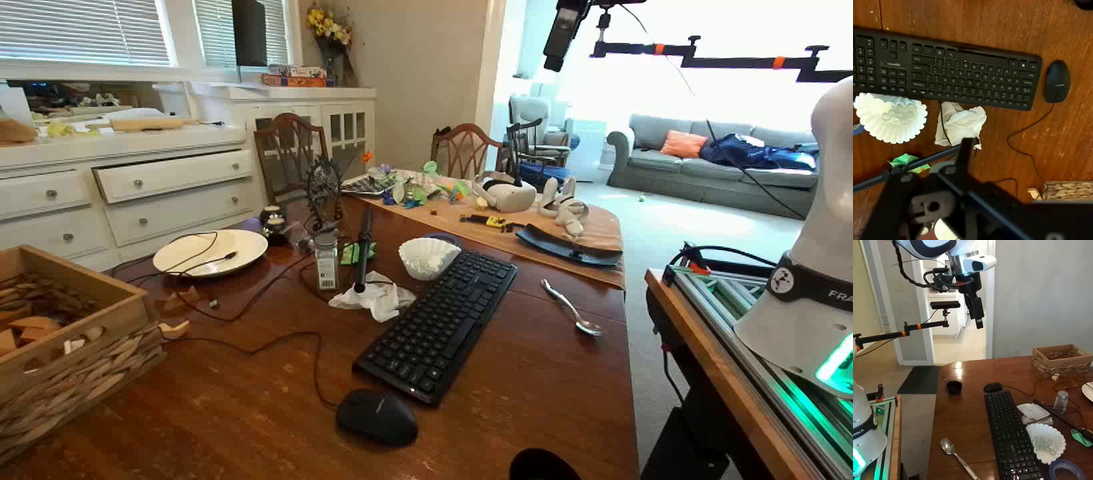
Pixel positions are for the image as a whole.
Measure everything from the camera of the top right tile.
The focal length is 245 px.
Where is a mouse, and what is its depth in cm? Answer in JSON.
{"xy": [1057, 81], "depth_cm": 58.9}
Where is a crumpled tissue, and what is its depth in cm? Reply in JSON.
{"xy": [963, 124], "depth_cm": 62.4}
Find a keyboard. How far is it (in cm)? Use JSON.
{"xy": [936, 68], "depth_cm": 54.4}
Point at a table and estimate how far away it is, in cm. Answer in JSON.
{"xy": [1077, 143], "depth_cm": 73.0}
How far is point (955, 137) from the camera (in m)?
0.642
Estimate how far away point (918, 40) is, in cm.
51.7
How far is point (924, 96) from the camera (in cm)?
57.3
